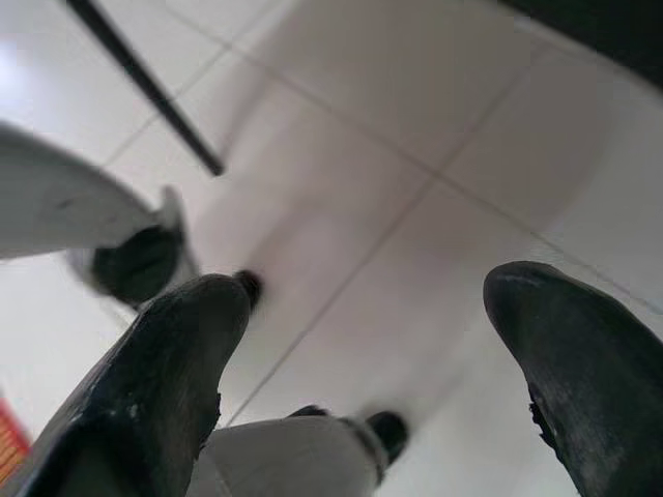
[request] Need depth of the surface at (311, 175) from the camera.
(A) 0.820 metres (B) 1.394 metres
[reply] A
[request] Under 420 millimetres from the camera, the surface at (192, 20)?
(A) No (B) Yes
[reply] A
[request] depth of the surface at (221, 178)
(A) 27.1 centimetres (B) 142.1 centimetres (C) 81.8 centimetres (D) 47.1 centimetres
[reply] C
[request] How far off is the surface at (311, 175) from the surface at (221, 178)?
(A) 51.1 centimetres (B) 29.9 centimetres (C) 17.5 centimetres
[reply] C
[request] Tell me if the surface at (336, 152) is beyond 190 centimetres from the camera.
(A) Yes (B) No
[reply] B
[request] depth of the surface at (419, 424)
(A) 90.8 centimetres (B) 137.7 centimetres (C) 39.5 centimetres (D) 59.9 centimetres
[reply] D
